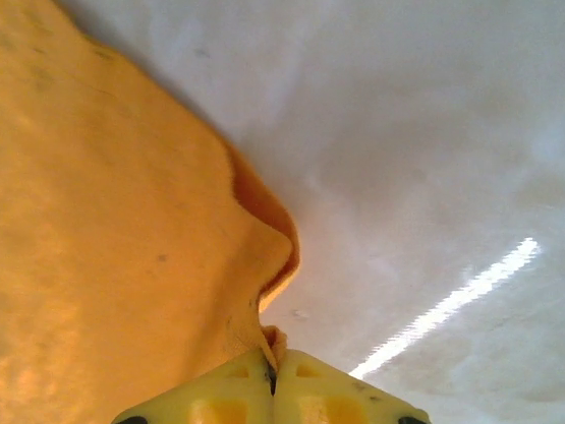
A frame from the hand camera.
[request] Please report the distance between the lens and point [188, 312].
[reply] I'd say 14.9 centimetres.
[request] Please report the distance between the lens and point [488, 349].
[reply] I'd say 12.0 centimetres.
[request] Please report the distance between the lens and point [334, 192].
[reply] I'd say 11.7 centimetres.
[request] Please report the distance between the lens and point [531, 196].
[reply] I'd say 10.1 centimetres.
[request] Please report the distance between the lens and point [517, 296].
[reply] I'd say 11.1 centimetres.
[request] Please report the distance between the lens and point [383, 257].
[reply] I'd say 11.9 centimetres.
